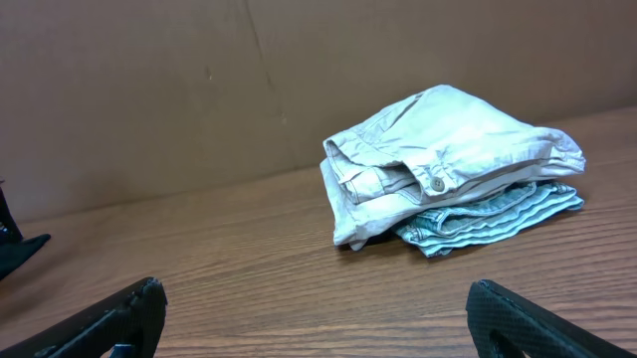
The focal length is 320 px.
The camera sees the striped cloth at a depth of 35 cm.
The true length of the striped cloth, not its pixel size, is 20 cm.
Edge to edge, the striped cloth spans 5 cm.
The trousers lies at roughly 36 cm from the camera.
